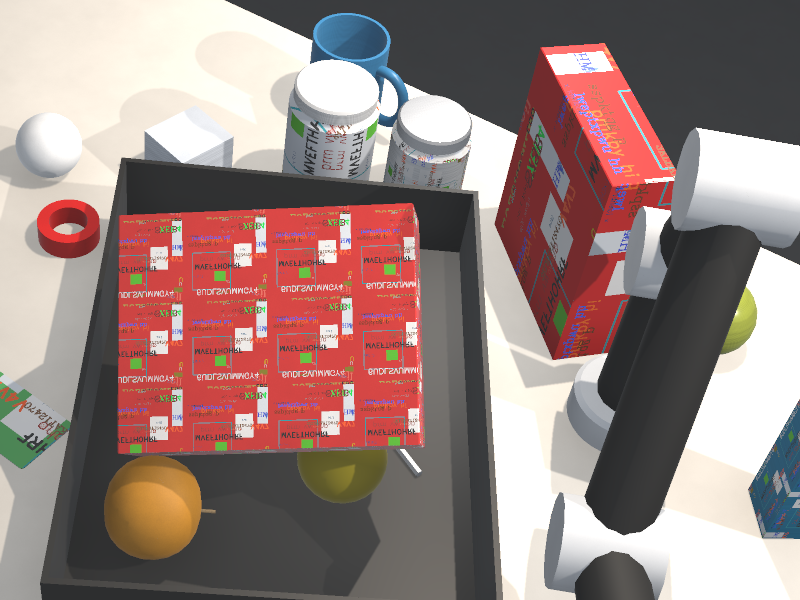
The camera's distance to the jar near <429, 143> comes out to 1177 mm.
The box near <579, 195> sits 1069 mm from the camera.
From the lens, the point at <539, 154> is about 1138 mm away.
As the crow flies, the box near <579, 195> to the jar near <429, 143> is 165 mm.
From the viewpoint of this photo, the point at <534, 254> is 1173 mm away.
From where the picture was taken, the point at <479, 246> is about 1133 mm away.
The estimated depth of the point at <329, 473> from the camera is 991 mm.
